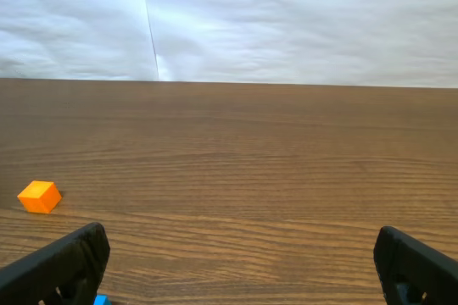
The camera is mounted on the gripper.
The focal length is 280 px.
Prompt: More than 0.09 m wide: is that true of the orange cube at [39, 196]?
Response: No

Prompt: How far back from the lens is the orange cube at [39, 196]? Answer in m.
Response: 0.307 m

